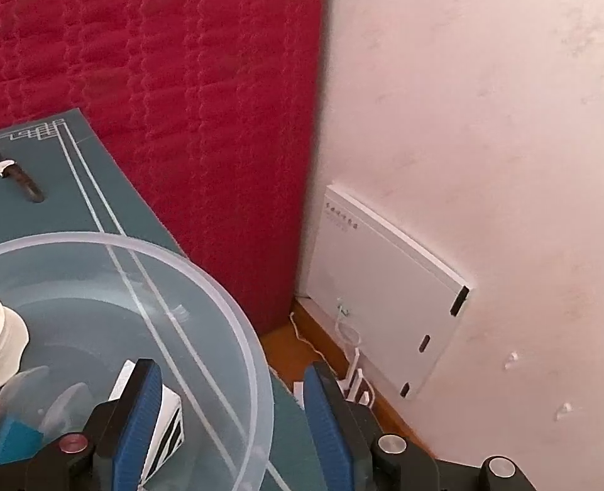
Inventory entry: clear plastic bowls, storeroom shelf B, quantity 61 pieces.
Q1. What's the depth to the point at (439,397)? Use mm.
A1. 740

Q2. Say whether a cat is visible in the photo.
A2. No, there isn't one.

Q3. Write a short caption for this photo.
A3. Gripper above a clear plastic bowl

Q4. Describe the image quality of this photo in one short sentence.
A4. The photo is evenly lit but a little soft, with fine details smudged.

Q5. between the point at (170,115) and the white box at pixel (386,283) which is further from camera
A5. white box at pixel (386,283)

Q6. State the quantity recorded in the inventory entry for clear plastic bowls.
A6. The entry records 61 pieces.

